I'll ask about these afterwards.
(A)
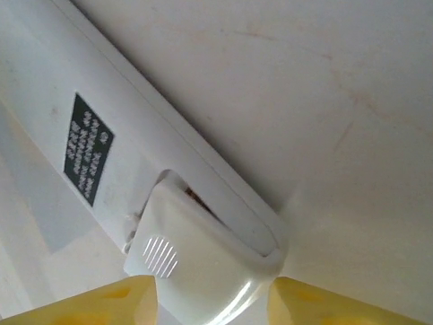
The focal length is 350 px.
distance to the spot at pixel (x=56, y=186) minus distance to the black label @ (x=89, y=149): 7.8 cm
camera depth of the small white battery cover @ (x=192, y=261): 8.8 cm
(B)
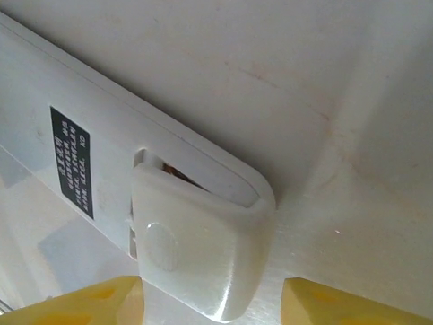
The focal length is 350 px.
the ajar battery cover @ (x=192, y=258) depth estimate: 8.9 cm
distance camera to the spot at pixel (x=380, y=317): 7.0 cm
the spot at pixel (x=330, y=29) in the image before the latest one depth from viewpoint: 6.5 cm
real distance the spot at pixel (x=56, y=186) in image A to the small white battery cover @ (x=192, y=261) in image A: 11.9 cm
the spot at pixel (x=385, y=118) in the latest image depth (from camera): 6.6 cm
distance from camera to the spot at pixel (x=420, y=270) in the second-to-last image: 7.2 cm
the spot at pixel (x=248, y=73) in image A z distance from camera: 8.0 cm
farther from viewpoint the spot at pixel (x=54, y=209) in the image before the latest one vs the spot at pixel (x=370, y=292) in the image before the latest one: the spot at pixel (x=54, y=209) in the image before the latest one
